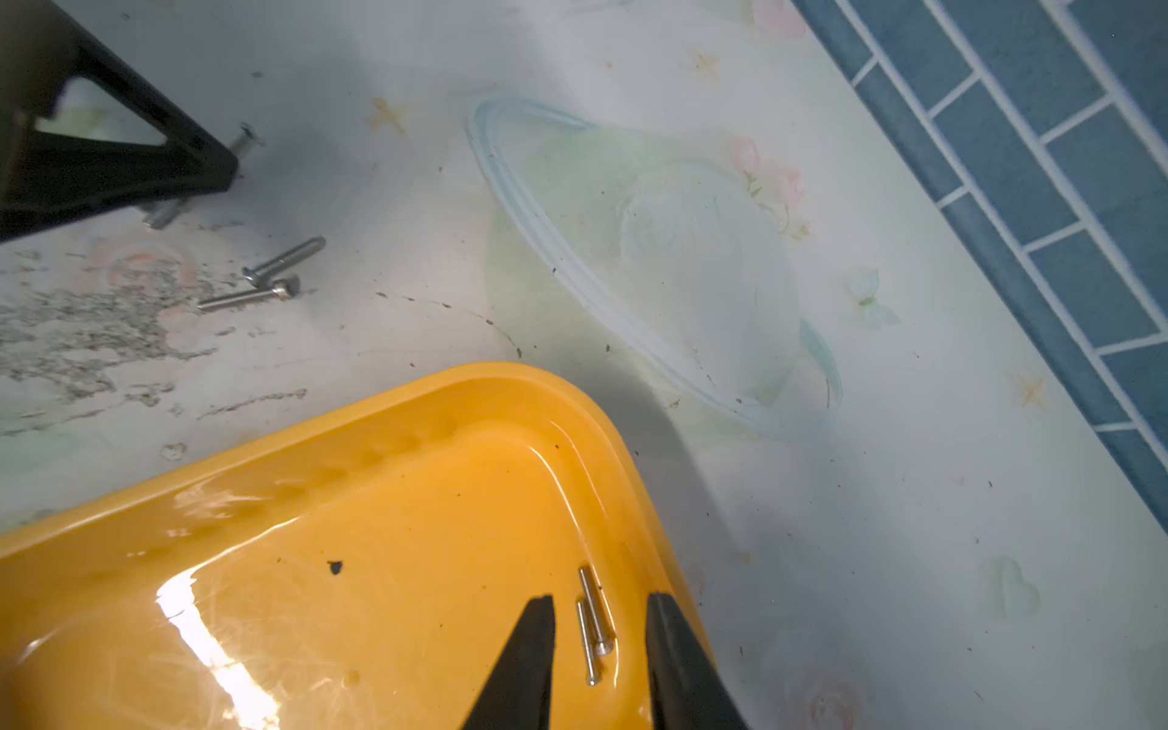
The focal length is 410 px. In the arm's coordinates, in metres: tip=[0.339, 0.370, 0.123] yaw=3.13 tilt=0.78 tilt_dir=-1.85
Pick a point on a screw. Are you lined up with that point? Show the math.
Screw: pixel (257, 275)
Going straight down, the gripper lands at: (534, 558)
Gap right in the picture ≈ -0.135 m
Gap up in the picture ≈ 0.117 m
Picture right, in the arm's axes = (cos(yaw), sin(yaw)) = (cos(3.13), sin(3.13)) = (-1.000, 0.012)
Picture up, in the arm's axes = (-sin(yaw), cos(yaw)) = (-0.012, -1.000)
Move = gap right * picture right + gap up * picture up = -0.135 * (-1.000, 0.012) + 0.117 * (-0.012, -1.000) = (0.134, -0.119) m
Target = tip + move = (0.339, 0.370) + (0.134, -0.119) = (0.473, 0.251) m
Distance to move = sqrt(0.134^2 + (-0.119)^2) = 0.179 m
Lined up (within 0.02 m)? 0.179 >= 0.02, so no
